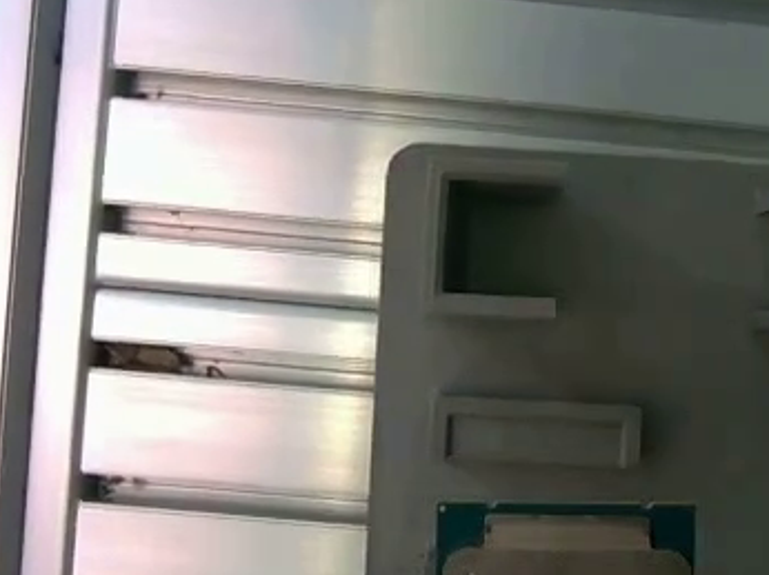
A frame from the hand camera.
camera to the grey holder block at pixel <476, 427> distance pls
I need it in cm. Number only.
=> 24.2
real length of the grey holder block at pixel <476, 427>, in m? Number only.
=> 0.056
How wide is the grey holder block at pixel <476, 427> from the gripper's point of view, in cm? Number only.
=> 1.6
